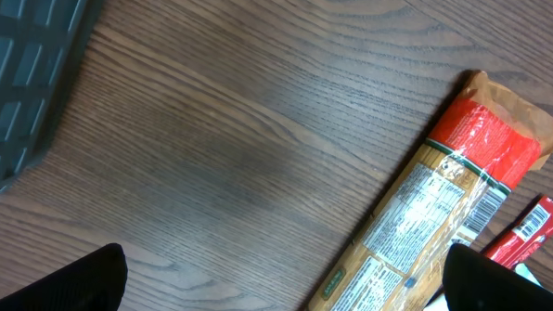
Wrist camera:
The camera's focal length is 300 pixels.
Prompt: How far back from the lens is the point at (x=0, y=32)?
Response: 14.3 cm

Prompt: how far away is the point at (x=148, y=214) from the point at (x=121, y=265)
Response: 18.1 cm

Prompt: What is the depth value of the point at (x=443, y=17)?
Response: 23.5 cm

Prompt: Is the point at (x=121, y=265) more than 20 cm from where the picture was taken? (yes/no)
Response: no

Prompt: How far away does the point at (x=148, y=214) sit from the point where this was shot?
Response: 26.4 cm

Prompt: Tell me the distance from the camera to the point at (x=310, y=59).
Response: 23.9 cm

